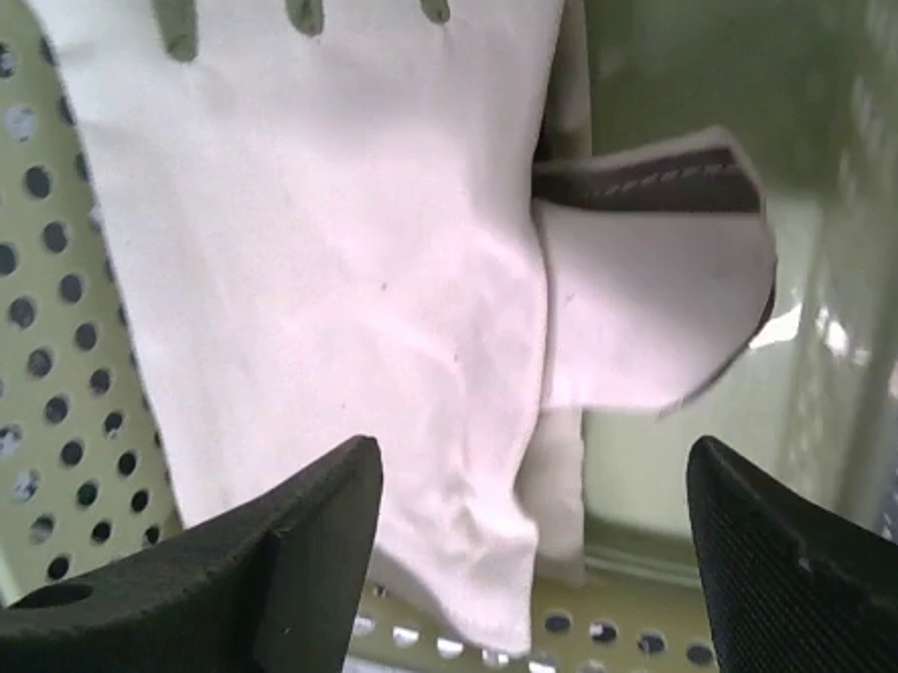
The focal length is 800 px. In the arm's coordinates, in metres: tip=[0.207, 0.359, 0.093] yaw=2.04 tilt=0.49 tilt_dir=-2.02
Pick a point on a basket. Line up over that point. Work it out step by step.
Basket: at (805, 7)
Spot straight below the gripper: (591, 361)
Offset right in the image ≈ 0.035 m
Offset up in the image ≈ 0.074 m
Image right, in the arm's axes = (cos(yaw), sin(yaw)) = (cos(2.04), sin(2.04)) = (-0.452, 0.892)
Image up, in the arm's axes = (-sin(yaw), cos(yaw)) = (-0.892, -0.452)
Move = offset right × image right + offset up × image up = 0.035 × (-0.452, 0.892) + 0.074 × (-0.892, -0.452) = (-0.082, -0.002) m
Target = tip + move = (0.207, 0.359) + (-0.082, -0.002) = (0.125, 0.357) m
Distance to move = √((-0.082)² + (-0.002)²) = 0.082 m
Lined up before the move (within 0.02 m)? 0.082 ≥ 0.02, so no
